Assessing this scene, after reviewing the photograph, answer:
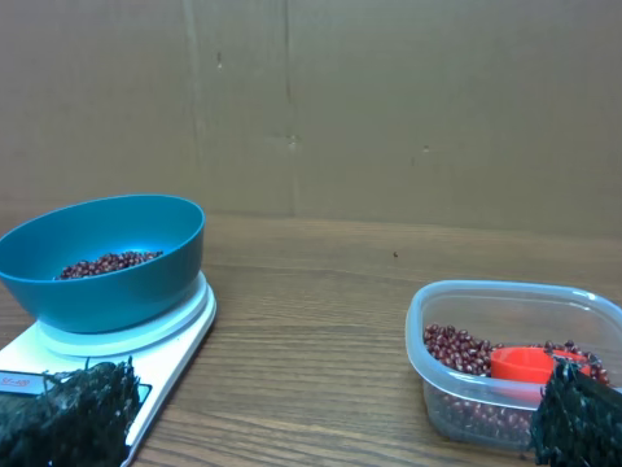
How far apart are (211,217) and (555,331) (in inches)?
19.62

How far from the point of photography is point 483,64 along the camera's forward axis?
0.51 metres

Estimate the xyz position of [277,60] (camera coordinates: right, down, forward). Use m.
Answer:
(-0.043, -0.233, 0.570)

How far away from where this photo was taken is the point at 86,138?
0.68 m

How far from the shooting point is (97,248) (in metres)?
0.44

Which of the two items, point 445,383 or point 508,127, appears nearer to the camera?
point 445,383

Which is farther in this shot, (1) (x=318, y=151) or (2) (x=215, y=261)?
(1) (x=318, y=151)

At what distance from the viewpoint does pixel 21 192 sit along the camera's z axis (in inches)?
29.57

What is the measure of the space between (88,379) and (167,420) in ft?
0.87

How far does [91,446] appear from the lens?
84 mm

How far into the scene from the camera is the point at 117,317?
13.28 inches

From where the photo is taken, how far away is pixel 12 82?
26.41 inches

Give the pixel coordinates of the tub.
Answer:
(534, 363)

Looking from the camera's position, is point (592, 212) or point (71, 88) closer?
point (592, 212)

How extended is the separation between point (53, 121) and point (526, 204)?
72.4 centimetres

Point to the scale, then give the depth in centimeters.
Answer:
(9, 383), 33.2 centimeters

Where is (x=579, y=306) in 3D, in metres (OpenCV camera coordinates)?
(0.209, 0.057, 0.309)

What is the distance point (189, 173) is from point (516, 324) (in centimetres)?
51.6

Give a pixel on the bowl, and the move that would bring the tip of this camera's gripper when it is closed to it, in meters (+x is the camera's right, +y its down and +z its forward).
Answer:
(100, 262), offset (-0.209, -0.006, 0.325)

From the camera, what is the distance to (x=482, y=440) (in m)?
0.27
